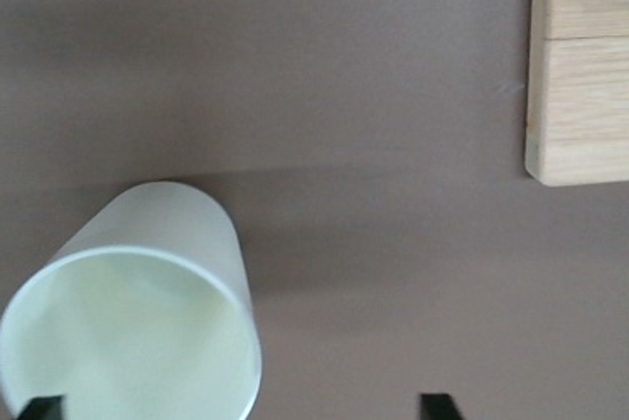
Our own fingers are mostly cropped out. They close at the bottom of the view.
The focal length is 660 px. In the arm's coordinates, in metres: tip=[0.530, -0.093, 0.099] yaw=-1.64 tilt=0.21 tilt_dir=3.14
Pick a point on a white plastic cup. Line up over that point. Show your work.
White plastic cup: at (132, 324)
Spot straight below the gripper: (244, 335)
Gap right in the picture: about -0.044 m
Gap up in the picture: about -0.025 m
Picture right, in the arm's axes = (cos(yaw), sin(yaw)) = (cos(-1.64), sin(-1.64)) = (-0.069, -0.998)
Picture up, in the arm's axes = (-sin(yaw), cos(yaw)) = (0.998, -0.069)
Move = gap right * picture right + gap up * picture up = -0.044 * (-0.069, -0.998) + (-0.025) * (0.998, -0.069) = (-0.022, 0.046) m
New position = tip + move = (0.530, -0.093) + (-0.022, 0.046) = (0.508, -0.047) m
Length of the move = sqrt((-0.022)^2 + 0.046^2) = 0.051 m
Already lined up (within 0.02 m)? 0.051 >= 0.02, so no
